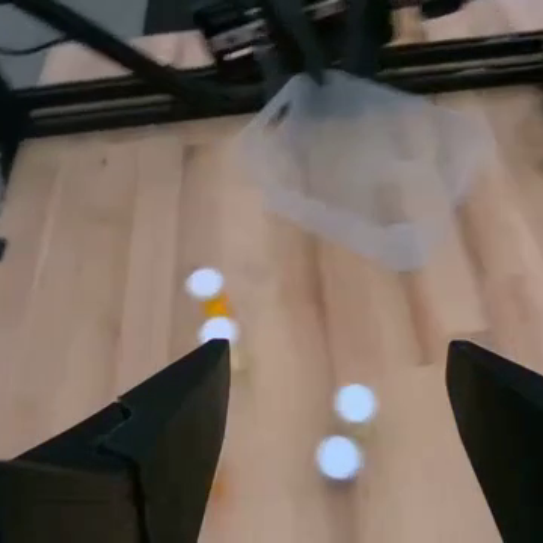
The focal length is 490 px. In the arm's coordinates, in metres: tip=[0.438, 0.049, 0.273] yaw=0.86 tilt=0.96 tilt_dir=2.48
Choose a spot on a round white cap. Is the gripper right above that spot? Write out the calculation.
Round white cap: at (337, 454)
Going straight down, the gripper lands at: (344, 531)
Gap right in the image ~ -0.003 m
Gap up in the image ~ 0.037 m
Image right, in the arm's axes = (cos(yaw), sin(yaw)) = (cos(0.86), sin(0.86)) = (0.652, 0.758)
Image up, in the arm's axes = (-sin(yaw), cos(yaw)) = (-0.758, 0.652)
Move = gap right * image right + gap up * image up = -0.003 * (0.652, 0.758) + 0.037 * (-0.758, 0.652) = (-0.030, 0.022) m
New position = tip + move = (0.438, 0.049) + (-0.030, 0.022) = (0.408, 0.071) m
Length of the move = sqrt((-0.030)**2 + 0.022**2) = 0.037 m
Lined up (within 0.02 m)? 0.037 >= 0.02, so no
